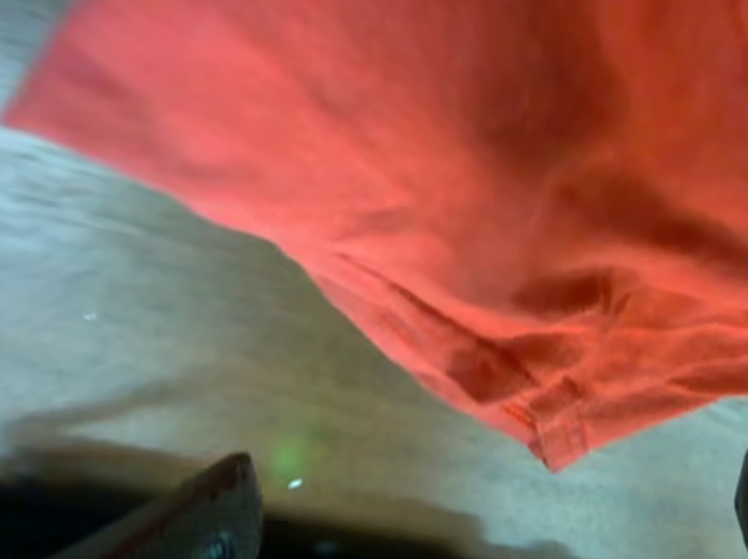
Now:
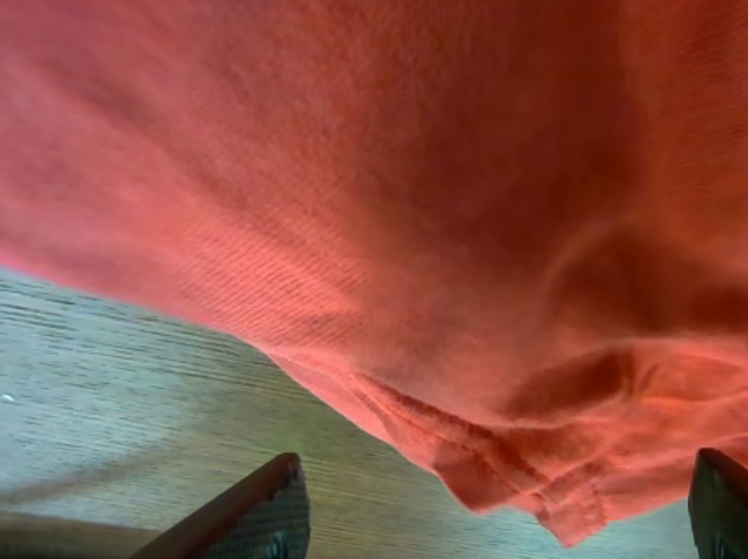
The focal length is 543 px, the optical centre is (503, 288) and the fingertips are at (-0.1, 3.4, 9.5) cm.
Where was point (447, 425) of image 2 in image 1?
[460, 336]
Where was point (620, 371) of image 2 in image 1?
[598, 289]
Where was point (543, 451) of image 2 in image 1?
[538, 359]
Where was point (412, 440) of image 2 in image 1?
[430, 349]
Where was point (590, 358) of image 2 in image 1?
[575, 274]
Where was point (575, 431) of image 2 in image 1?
[563, 344]
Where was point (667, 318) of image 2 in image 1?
[634, 236]
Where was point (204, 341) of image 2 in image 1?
[262, 269]
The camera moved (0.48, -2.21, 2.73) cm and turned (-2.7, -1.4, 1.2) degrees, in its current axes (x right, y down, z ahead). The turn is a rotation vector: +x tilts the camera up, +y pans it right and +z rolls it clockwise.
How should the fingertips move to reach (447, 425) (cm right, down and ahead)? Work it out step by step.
In image 1: (460, 336)
Lens distortion: small
With the camera's turn undone = (460, 336) rotated by (2.7, 1.4, -1.2) degrees = (474, 311)
Shift in y = 311 − 425 = -114 px
Pixels from centre = 311 − 288 = 23 px
Depth = (focal length × move down − pixels from centre × move ahead) / shift = (543 × (-2.21) − 23 × 2.73) / (-114) = (-1200.03 − 62.79) / (-114) = -1262.82 / (-114) = 11.1 cm
Right of the camera = (x − centre x) × depth / focal length = (447 − 503) × 11.1 / 543 = -1.1 cm
Down from the camera = (y − centre y) × depth / focal length = (425 − 288) × 11.1 / 543 = 2.8 cm
From the fingertips = (right, down, depth) − fingertips = (-1.1, 2.8, 11.1) − (-0.1, 3.4, 9.5) = (-1.0, -0.6, 1.6) cm
If I closed now, would that point be between the fingertips? no
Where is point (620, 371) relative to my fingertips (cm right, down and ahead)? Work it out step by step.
In image 1: (598, 289)
Lens distortion: small
With the camera's turn undone = (598, 289) rotated by (2.7, 1.4, -1.2) degrees = (612, 261)
Shift in y = 261 − 371 = -110 px
Pixels from centre = 261 − 288 = -27 px
Depth = (focal length × move down − pixels from centre × move ahead) / shift = (543 × (-2.21) − (-27) × 2.73) / (-110) = (-1200.03 − (-73.71)) / (-110) = -1126.32 / (-110) = 10.2 cm
Right of the camera = (x − centre x) × depth / focal length = (620 − 503) × 10.2 / 543 = 2.2 cm
Down from the camera = (y − centre y) × depth / focal length = (371 − 288) × 10.2 / 543 = 1.6 cm
From the fingertips = (right, down, depth) − fingertips = (2.2, 1.6, 10.2) − (-0.1, 3.4, 9.5) = (2.3, -1.8, 0.7) cm
If I closed now, would that point be between the fingertips? maybe
